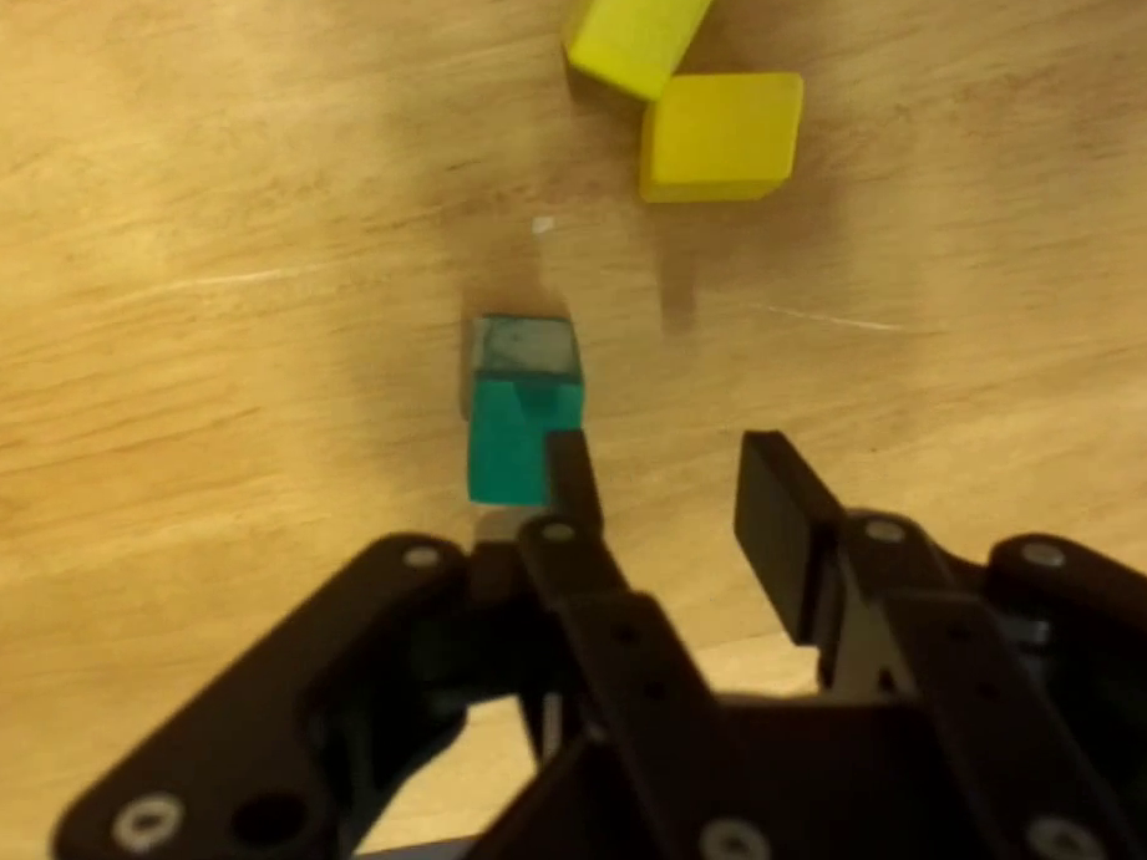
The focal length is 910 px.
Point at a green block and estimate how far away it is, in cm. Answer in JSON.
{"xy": [517, 401], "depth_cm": 18.4}
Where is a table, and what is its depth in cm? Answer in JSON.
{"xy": [89, 375], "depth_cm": 22.6}
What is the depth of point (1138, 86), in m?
0.19
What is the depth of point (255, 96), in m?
0.19
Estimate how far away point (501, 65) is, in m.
0.19
